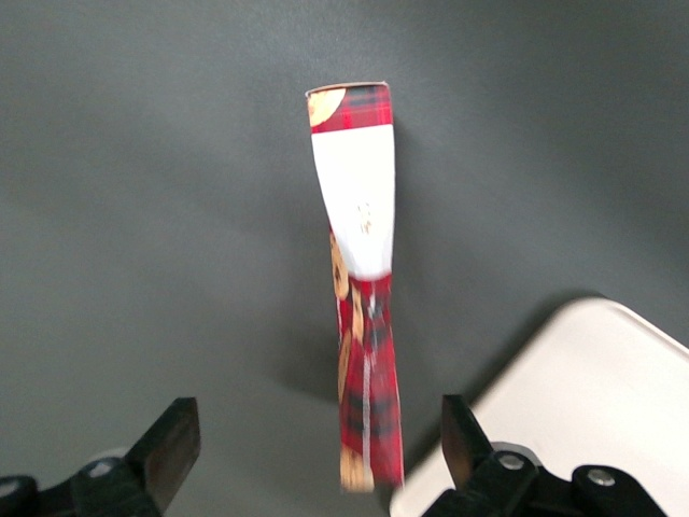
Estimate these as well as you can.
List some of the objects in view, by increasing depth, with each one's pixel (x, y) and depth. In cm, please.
- red plaid snack packet: [351, 124], 17.0 cm
- white plastic tray: [599, 383], 31.3 cm

